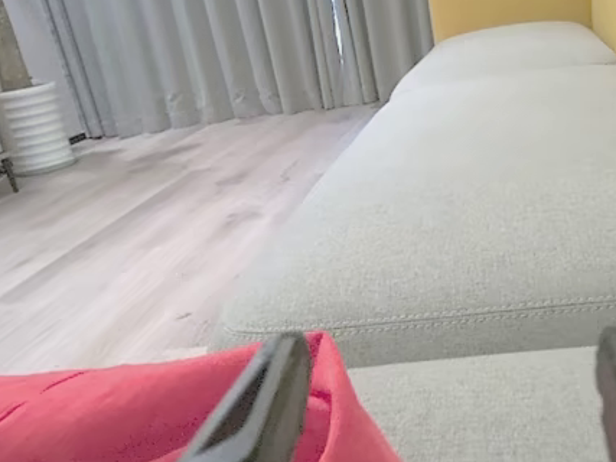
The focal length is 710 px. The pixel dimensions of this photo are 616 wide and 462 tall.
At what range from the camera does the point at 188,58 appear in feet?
12.68

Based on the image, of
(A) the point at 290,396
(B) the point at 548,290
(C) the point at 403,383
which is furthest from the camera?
(B) the point at 548,290

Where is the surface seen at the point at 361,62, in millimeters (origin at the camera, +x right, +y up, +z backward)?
(277, 836, -3656)

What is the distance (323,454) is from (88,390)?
88mm

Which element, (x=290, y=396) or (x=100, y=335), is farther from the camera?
(x=100, y=335)

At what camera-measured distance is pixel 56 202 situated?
9.113 feet

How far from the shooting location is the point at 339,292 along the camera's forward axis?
582 millimetres

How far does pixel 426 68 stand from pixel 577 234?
4.588ft

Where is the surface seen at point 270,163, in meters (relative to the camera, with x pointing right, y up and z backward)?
(-0.130, 0.246, -2.769)

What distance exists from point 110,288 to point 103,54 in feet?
8.12

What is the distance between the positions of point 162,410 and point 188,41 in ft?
12.32

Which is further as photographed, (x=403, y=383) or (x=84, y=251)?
(x=84, y=251)

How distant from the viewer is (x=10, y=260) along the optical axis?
217.2 centimetres

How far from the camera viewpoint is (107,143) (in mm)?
3915

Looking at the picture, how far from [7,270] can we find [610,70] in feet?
5.30

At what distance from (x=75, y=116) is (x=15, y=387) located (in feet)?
13.27

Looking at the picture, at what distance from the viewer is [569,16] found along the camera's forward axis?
8.160 ft

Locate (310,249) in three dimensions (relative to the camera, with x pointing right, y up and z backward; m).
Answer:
(0.004, -0.017, -0.665)

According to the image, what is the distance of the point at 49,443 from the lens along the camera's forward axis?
24.7cm

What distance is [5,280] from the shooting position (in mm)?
1995

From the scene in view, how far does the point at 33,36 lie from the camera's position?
12.669 feet

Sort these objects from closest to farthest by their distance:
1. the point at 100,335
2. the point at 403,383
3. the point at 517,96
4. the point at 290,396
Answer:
the point at 290,396
the point at 403,383
the point at 517,96
the point at 100,335

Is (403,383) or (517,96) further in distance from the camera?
(517,96)
